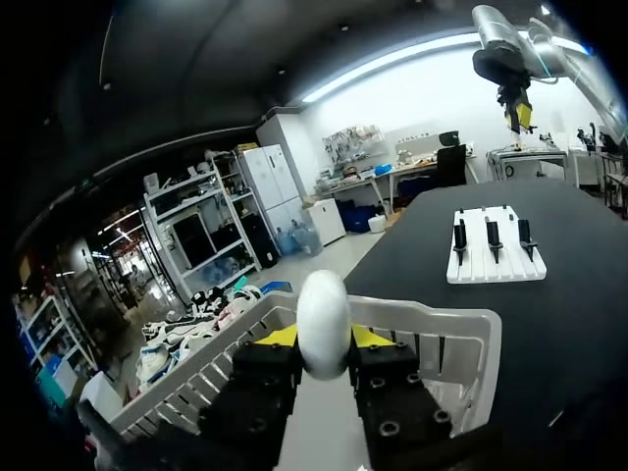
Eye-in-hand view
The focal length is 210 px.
I'd like the distance from the camera to the basket at (442, 318). Give it in m.
Answer:
~0.12 meters.
what depth is the surface at (257, 101) at
Give it in m.
Answer:
~3.13 meters.
Work out which of the surface at (425, 165) and the surface at (267, 203) is closer to the camera.
Answer:
The surface at (425, 165).
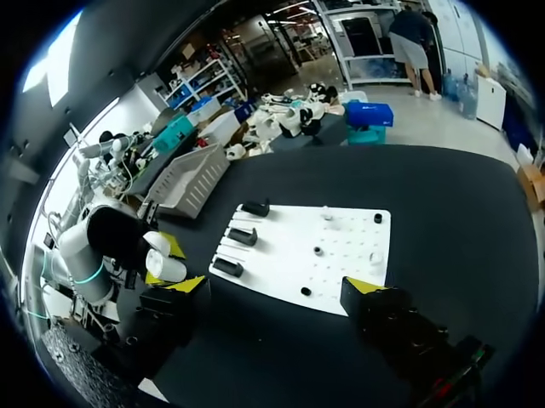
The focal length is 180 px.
I'd like the distance from the camera to the surface at (259, 239). Give it in m.
Answer:
~0.31 meters.
what depth is the earbud case at (168, 269) at
Give it in m.
Answer:
~0.14 meters.
Work out which of the surface at (324, 271) and the surface at (364, 173) is closer to the camera.
Answer:
The surface at (324, 271).
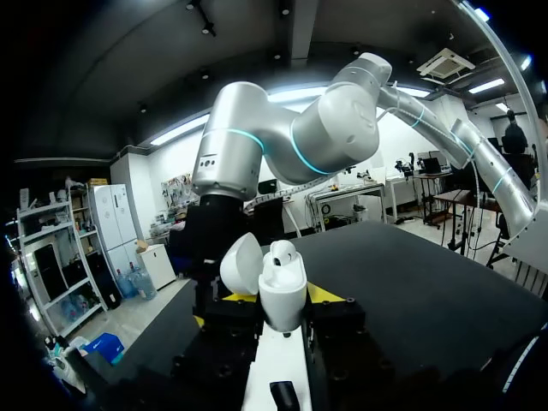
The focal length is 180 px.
I'd like the distance from the camera to the white earbud case at (282, 295). Give it in m.
Answer:
~0.08 meters.
what depth is the surface at (371, 191) at
Give it in m.
Answer:
~2.20 meters.
Work out which of the surface at (157, 163) and the surface at (265, 79) is closer to the camera.
Answer:
The surface at (265, 79).
